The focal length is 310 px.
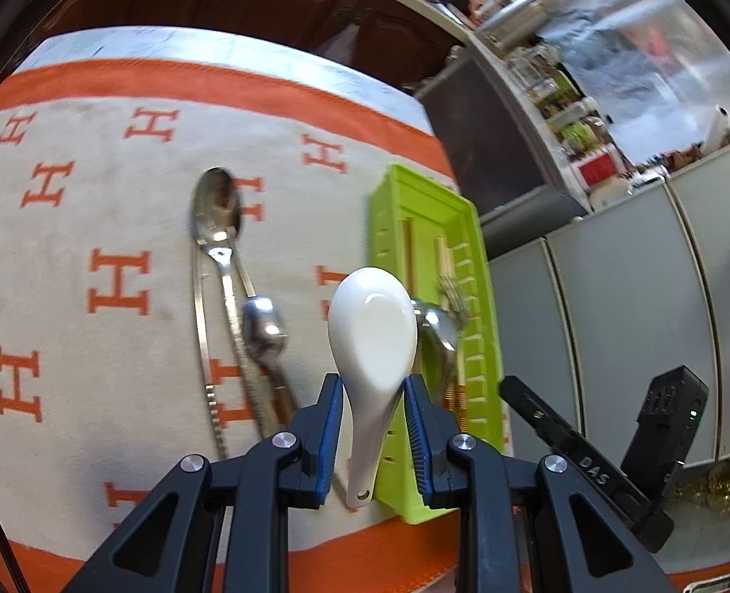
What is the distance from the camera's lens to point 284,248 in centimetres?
22.8

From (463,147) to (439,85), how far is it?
284mm

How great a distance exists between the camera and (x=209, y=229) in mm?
186

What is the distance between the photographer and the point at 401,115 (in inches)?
15.81

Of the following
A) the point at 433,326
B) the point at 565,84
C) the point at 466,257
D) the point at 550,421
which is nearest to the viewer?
the point at 550,421

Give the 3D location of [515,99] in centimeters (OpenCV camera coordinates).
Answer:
(37.2, -49.5, 57.6)

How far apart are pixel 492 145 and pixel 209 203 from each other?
0.734 m

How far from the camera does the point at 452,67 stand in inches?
29.74

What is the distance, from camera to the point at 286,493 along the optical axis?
61 millimetres

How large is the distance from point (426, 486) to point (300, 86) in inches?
15.39

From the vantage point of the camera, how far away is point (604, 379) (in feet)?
1.514

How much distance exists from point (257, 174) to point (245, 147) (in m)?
0.033

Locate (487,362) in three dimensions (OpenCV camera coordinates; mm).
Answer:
(116, 62, 268)

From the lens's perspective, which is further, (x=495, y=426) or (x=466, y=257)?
(x=466, y=257)

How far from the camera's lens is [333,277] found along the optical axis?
245mm

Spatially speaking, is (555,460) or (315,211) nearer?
(555,460)

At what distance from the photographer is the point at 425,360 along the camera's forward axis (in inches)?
10.35

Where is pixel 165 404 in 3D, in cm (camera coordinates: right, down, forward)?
(-12.3, 6.5, 14.9)

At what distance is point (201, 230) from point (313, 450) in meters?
0.173

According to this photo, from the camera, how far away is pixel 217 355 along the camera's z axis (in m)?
0.178

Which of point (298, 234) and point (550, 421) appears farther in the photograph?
point (298, 234)

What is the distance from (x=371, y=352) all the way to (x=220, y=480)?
70mm

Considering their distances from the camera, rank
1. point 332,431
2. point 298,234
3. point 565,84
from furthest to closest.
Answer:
1. point 565,84
2. point 298,234
3. point 332,431
